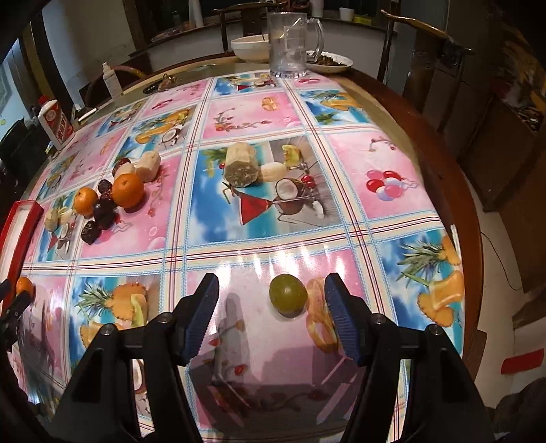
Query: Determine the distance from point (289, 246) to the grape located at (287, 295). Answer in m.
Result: 0.045m
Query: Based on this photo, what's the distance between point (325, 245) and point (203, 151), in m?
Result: 0.171m
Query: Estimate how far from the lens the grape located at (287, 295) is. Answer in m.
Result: 0.122m
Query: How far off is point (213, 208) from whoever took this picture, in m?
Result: 0.180m
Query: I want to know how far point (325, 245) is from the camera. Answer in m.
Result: 0.155m
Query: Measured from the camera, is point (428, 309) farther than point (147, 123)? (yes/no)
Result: no
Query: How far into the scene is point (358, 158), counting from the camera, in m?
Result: 0.203m
